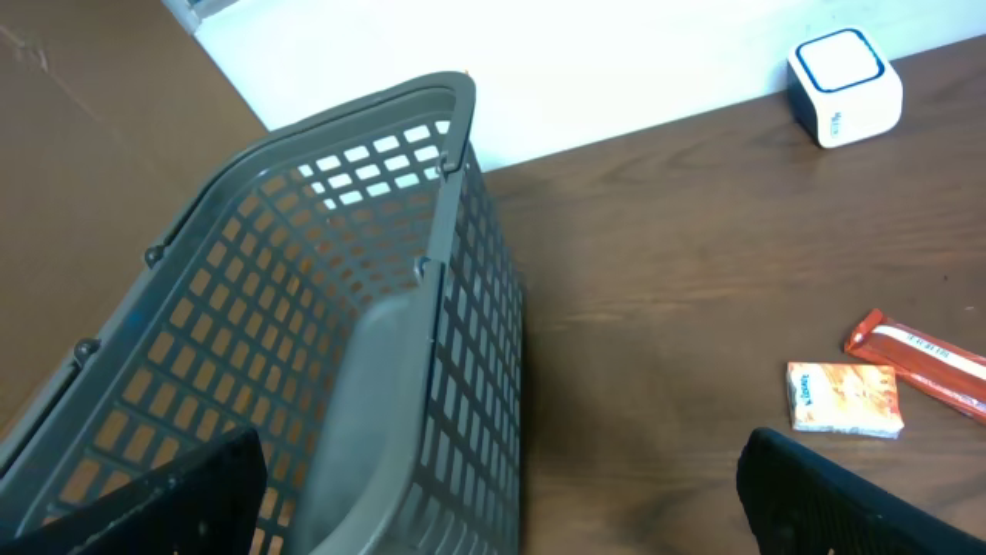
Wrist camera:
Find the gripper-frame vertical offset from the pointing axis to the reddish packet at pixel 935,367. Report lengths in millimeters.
Down by 160 millimeters

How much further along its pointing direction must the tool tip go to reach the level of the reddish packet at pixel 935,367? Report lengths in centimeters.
24.4 centimeters

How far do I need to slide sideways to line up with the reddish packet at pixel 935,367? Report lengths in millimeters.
Right by 341 millimeters

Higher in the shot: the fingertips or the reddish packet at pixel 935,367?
The reddish packet at pixel 935,367

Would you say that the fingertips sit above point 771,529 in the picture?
Yes

